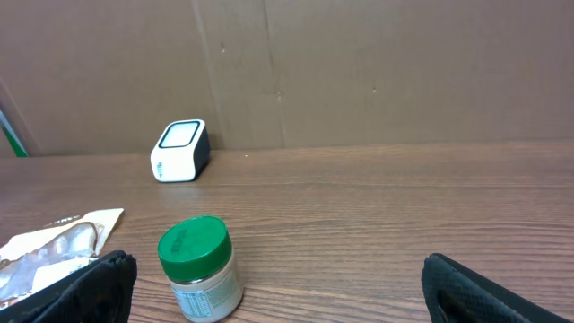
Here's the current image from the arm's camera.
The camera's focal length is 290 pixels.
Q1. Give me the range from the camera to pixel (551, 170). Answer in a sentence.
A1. In camera coordinates, pixel (551, 170) has a depth of 44.6 cm.

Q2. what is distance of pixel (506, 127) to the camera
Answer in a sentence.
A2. The camera is separated from pixel (506, 127) by 54.0 cm.

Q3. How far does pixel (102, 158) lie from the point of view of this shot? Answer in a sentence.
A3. In camera coordinates, pixel (102, 158) has a depth of 75.3 cm.

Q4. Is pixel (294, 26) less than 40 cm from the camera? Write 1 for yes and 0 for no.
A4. 0

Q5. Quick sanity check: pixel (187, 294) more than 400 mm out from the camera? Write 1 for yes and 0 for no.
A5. 0

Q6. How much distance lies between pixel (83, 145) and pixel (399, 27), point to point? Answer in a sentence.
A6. The direct distance between pixel (83, 145) and pixel (399, 27) works out to 85.8 cm.

